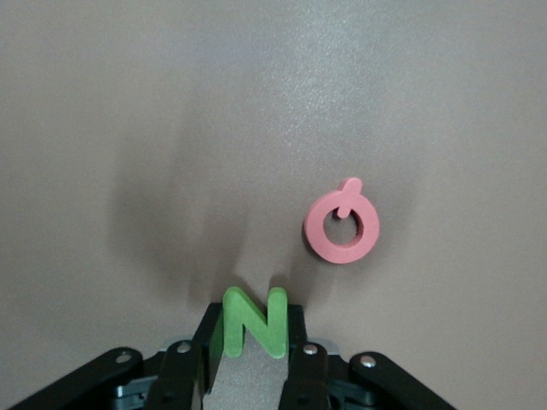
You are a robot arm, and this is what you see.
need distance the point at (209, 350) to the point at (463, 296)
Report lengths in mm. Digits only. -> 124
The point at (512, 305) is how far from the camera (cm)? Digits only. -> 16.4
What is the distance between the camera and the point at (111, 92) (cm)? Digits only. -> 14.8
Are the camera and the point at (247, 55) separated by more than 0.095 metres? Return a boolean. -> True
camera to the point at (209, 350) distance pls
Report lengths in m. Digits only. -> 0.125
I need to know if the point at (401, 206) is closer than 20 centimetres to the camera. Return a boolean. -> True
